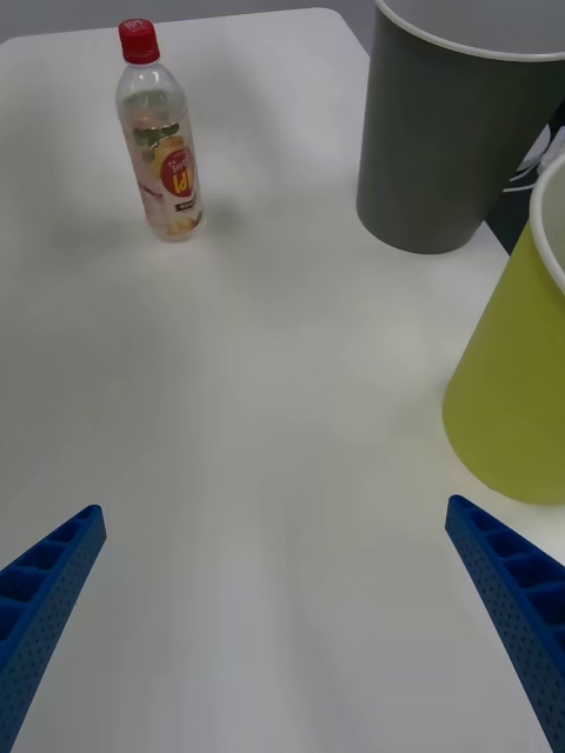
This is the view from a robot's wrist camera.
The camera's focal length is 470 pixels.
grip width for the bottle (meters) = 0.062
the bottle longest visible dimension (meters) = 0.206
